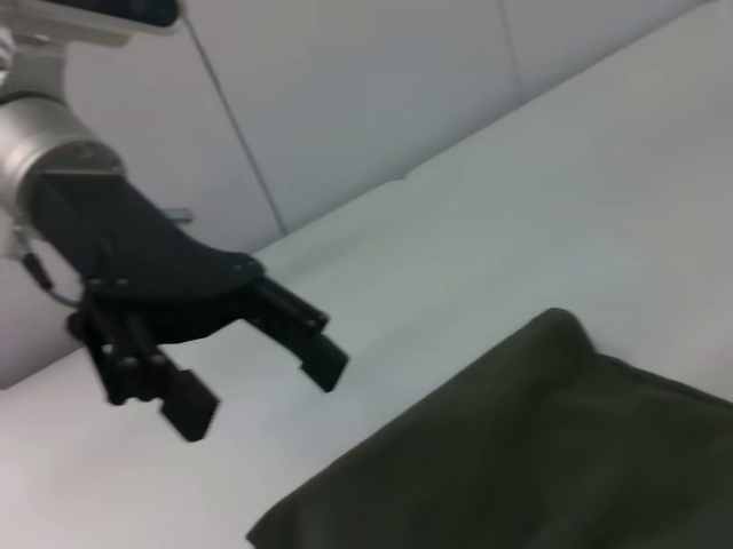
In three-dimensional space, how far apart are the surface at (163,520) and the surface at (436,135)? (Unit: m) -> roughly 0.630 meters
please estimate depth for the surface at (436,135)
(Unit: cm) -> roughly 92.9 centimeters
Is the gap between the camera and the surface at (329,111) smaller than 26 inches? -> no
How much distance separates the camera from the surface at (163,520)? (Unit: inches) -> roughly 17.9 inches
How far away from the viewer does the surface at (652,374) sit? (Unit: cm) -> roughly 40.6 centimeters
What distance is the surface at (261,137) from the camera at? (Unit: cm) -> roughly 82.7 centimeters
